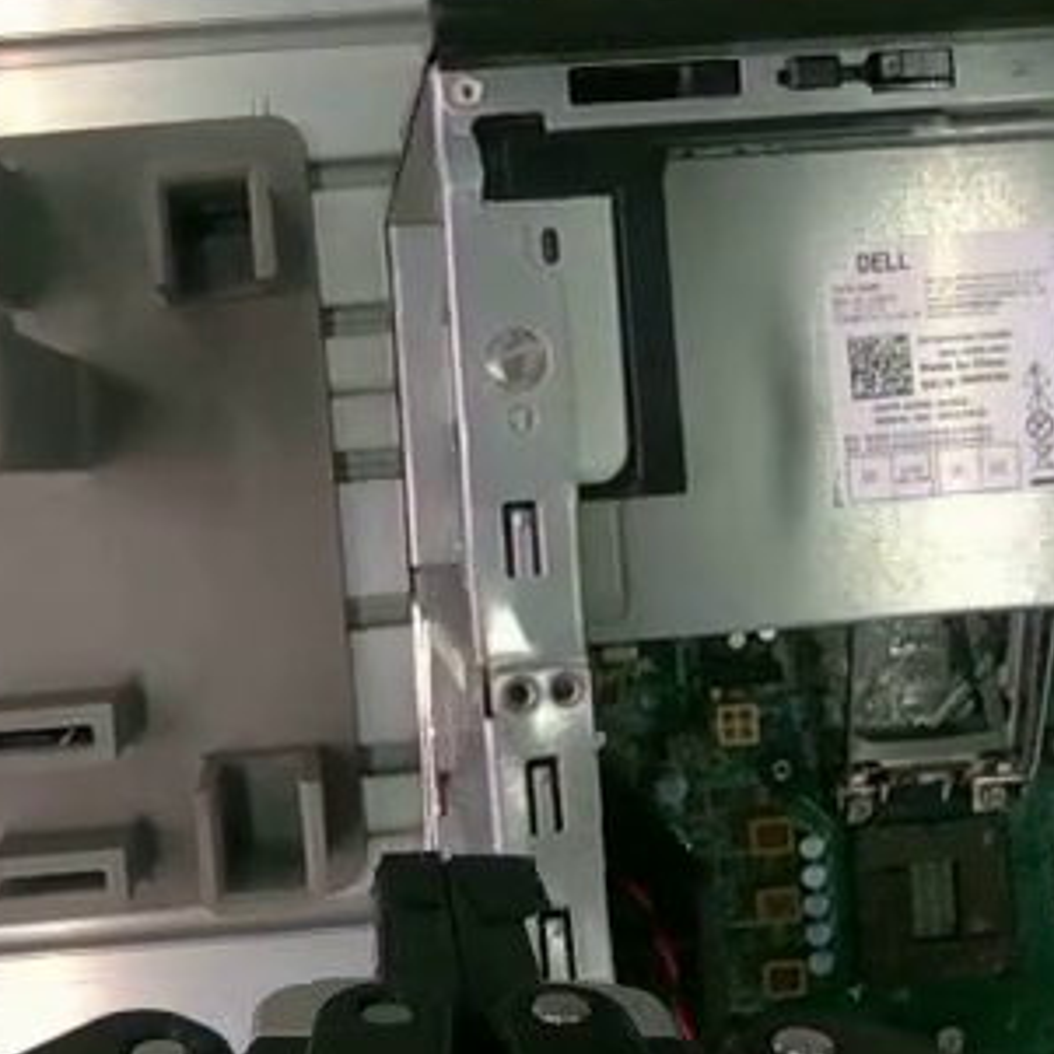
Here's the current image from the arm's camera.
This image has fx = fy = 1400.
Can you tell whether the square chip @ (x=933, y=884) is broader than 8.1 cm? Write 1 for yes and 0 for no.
0
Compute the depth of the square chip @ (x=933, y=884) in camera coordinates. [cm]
35.8 cm
